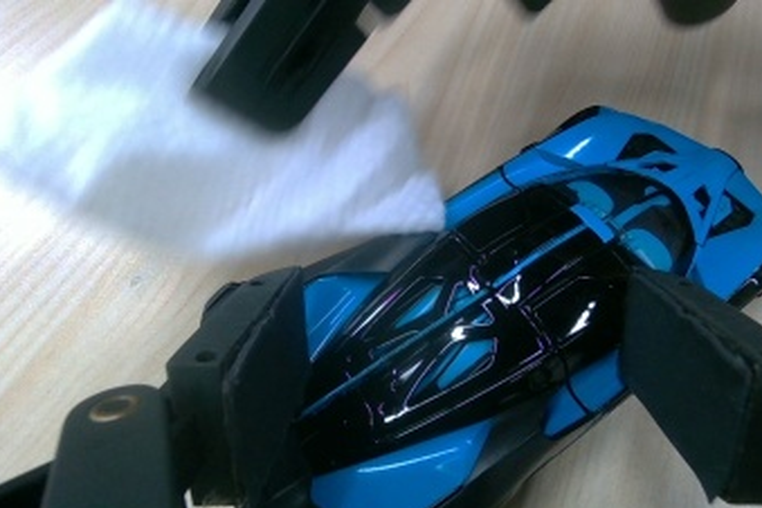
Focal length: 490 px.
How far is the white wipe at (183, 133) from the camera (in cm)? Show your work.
True size ≈ 8.8 cm
Endpoints: (31, 78), (439, 227)
Size in the image = sqrt((439 - 31)^2 + (227 - 78)^2) = 434 px
Depth = focal length * true size / size in the image = 490 * 8.8 / 434 = 9.9 cm
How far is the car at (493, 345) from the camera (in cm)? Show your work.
True size ≈ 5.5 cm
Endpoints: (403, 233), (570, 442)
Size in the image = sqrt((570 - 403)^2 + (442 - 233)^2) = 268 px
Depth = focal length * true size / size in the image = 490 * 5.5 / 268 = 10.1 cm
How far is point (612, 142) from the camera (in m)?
0.13
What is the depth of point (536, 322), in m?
0.10
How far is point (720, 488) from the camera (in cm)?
6.5
